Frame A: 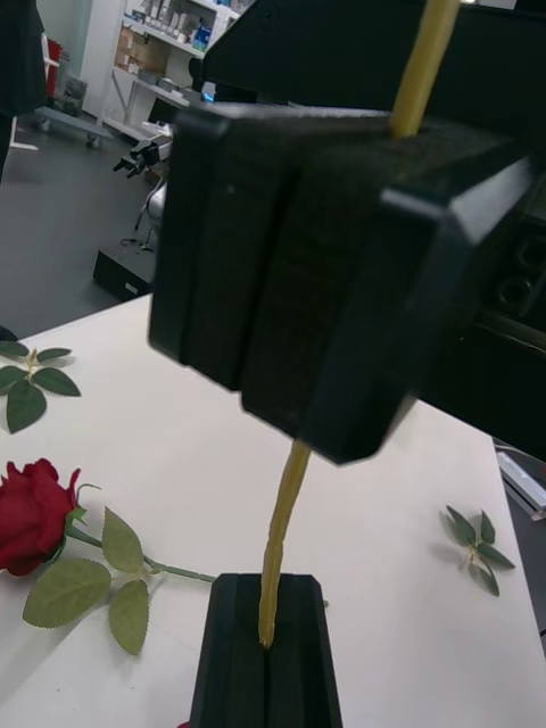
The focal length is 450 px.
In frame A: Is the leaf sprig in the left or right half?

Right.

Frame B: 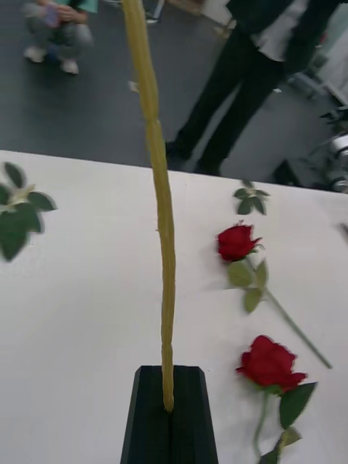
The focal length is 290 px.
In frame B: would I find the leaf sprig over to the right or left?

Left.

